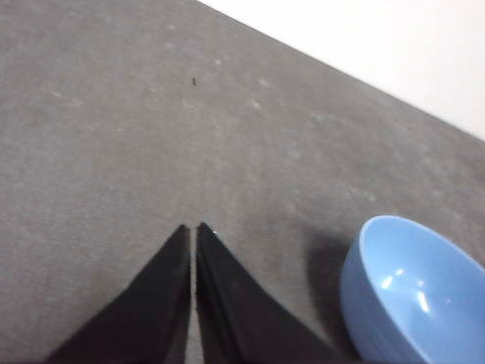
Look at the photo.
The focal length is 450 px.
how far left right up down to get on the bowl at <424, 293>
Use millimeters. right by 165 mm; down by 154 mm
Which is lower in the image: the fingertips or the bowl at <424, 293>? the bowl at <424, 293>
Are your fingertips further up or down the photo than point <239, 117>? down
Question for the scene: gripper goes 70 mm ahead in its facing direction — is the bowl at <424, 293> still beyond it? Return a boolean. true
